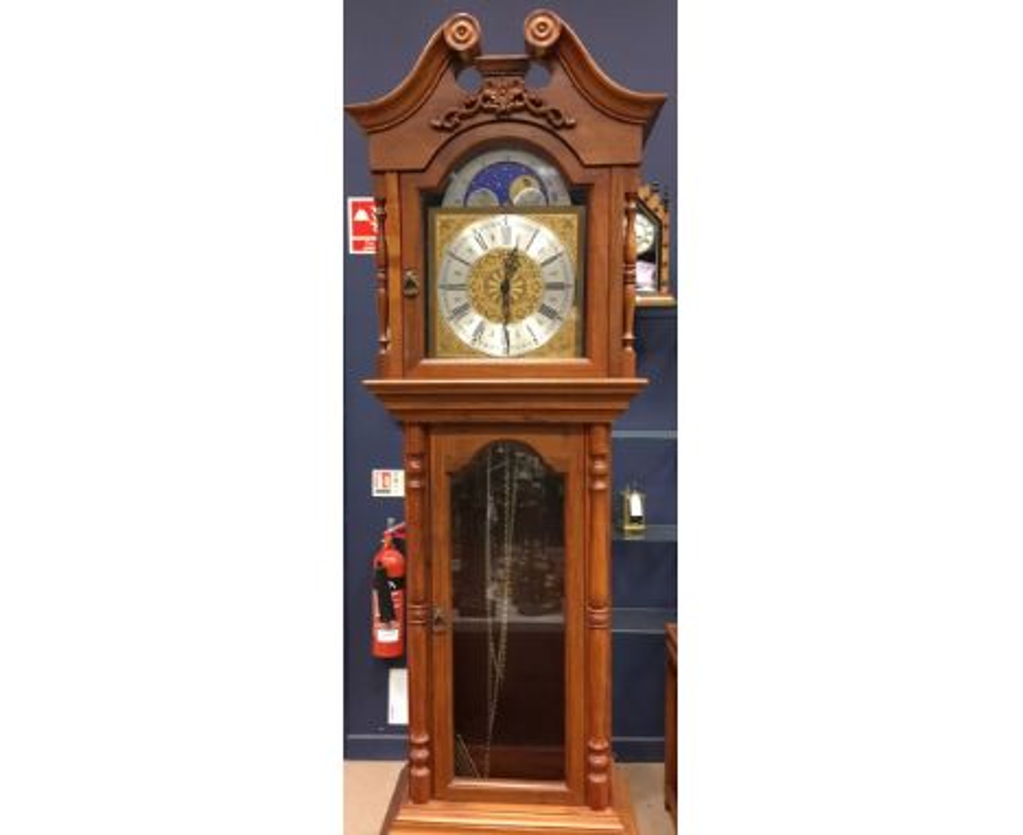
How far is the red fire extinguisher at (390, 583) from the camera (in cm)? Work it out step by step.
Edges: (390, 525), (387, 660)
True size: about 38.2 cm
Size in the image = sqrt((390 - 387)^2 + (660 - 525)^2) = 135 px
Focal length: about 700 px
Depth = focal length * true size / size in the image = 700 * 38.2 / 135 = 198.1 cm
